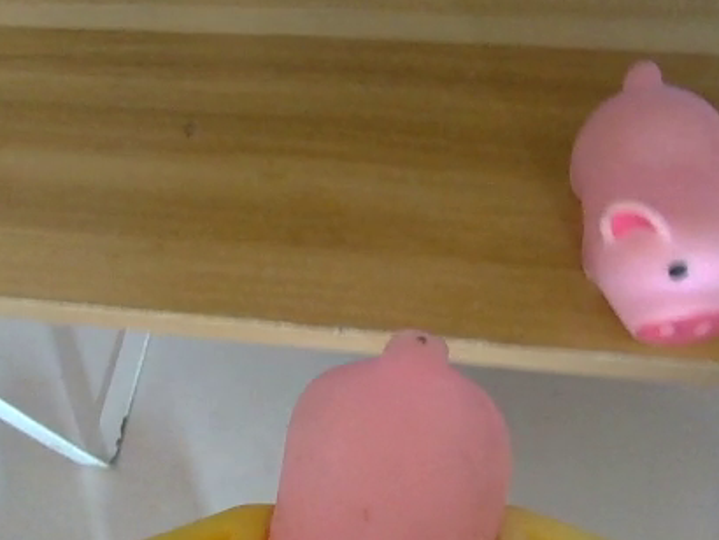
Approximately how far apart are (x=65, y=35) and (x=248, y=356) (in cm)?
16.4

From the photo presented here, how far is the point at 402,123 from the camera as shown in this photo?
0.160 m

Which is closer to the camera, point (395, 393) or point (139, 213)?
point (395, 393)

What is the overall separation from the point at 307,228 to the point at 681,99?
0.077 meters

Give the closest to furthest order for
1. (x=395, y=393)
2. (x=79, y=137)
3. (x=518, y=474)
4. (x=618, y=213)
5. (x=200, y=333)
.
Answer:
(x=395, y=393) < (x=618, y=213) < (x=200, y=333) < (x=79, y=137) < (x=518, y=474)

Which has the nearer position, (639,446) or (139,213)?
(139,213)

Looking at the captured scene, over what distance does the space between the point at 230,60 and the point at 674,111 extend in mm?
105

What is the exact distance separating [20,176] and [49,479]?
0.179 meters

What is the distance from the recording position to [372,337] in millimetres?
137

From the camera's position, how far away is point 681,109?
0.124m

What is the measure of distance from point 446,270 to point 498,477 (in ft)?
0.204

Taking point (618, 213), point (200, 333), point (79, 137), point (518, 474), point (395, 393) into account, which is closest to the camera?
point (395, 393)

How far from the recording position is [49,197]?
0.522ft

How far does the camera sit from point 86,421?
0.303 meters

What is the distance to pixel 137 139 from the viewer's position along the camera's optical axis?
0.540 feet

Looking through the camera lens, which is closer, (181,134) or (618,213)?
(618,213)

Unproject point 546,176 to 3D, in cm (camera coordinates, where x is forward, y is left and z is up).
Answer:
(15.0, -4.1, 2.0)

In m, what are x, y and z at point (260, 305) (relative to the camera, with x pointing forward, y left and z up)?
(0.141, 0.020, -0.007)

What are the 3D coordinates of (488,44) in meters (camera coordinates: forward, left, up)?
(0.169, -0.031, 0.055)

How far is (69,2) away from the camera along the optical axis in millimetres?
189

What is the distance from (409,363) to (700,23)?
5.11 inches

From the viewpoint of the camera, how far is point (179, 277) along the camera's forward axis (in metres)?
0.146

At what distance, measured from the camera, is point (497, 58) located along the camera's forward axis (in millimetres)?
166
